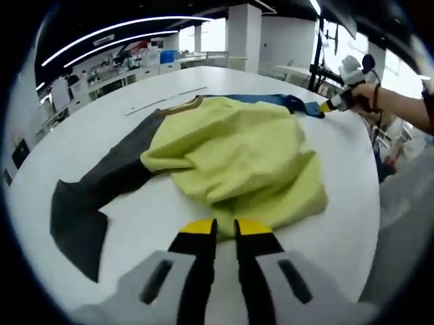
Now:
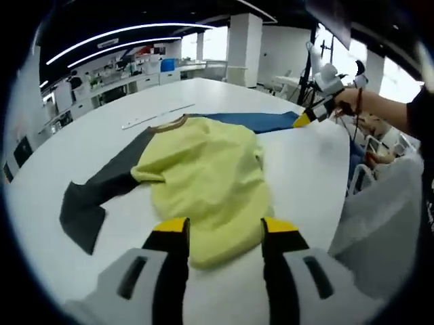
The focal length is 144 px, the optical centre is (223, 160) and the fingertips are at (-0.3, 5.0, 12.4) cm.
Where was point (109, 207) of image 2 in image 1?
[113, 211]
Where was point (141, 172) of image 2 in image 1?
[155, 158]
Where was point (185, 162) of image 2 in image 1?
[214, 139]
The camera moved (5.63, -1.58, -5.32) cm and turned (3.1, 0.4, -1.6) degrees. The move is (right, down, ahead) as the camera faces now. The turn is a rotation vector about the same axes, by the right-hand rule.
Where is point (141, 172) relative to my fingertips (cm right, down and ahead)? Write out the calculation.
Match in image 1: (155, 158)
Lens distortion: too large to triangulate
Depth ≈ 22.4 cm
Right of the camera ≈ -14.5 cm
Down from the camera ≈ 2.1 cm
Offset = (right, down, depth) - fingertips = (-14.5, 2.1, 22.4) - (-0.3, 5.0, 12.4) = (-14.2, -2.9, 10.0) cm
Would the fingertips close on that exact spot? no
